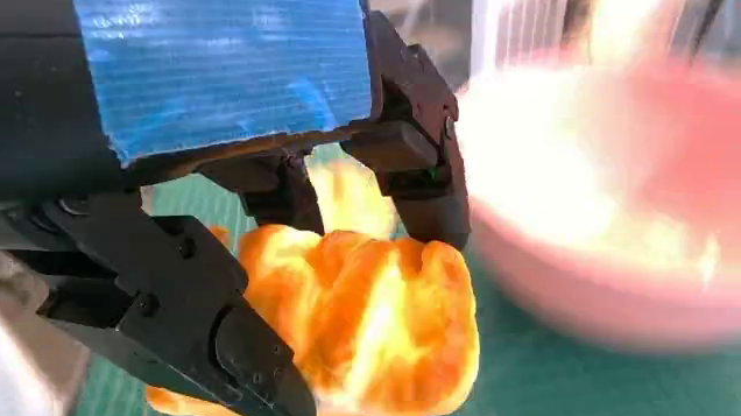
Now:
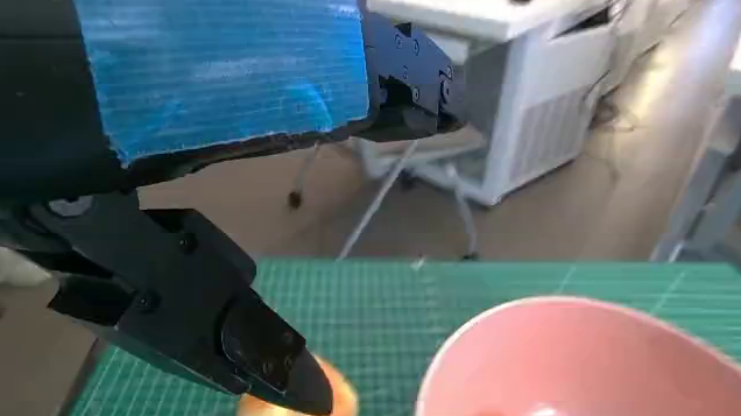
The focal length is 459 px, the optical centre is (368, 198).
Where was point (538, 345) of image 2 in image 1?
[547, 111]
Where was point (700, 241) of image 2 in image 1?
hidden
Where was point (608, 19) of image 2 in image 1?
out of view
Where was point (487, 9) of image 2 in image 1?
out of view
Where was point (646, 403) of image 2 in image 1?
[650, 143]
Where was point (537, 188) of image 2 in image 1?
hidden
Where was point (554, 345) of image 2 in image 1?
[561, 109]
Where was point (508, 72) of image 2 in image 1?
out of view
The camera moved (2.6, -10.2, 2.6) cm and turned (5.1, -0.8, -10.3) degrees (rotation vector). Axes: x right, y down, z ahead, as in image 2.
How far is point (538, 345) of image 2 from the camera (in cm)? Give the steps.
Match in image 1: (547, 111)
Lens distortion: small
Without the rotation = (547, 111) rotated by (-5.1, 0.8, 10.3) degrees = (562, 186)
Parallax in y = 186 - 345 = -159 px
Pixels from centre = 186 - 198 = -12 px
Depth = (focal length * move down - pixels from centre * move ahead) / parallax = (459 * (-10.2) - (-12) * 2.6) / (-159) = (-4681.8 - (-31.2)) / (-159) = -4650.6 / (-159) = 29.2 cm
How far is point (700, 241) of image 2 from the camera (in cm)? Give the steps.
Match in image 1: hidden, so can't triangulate
Depth by eye ≈ 96.3 cm
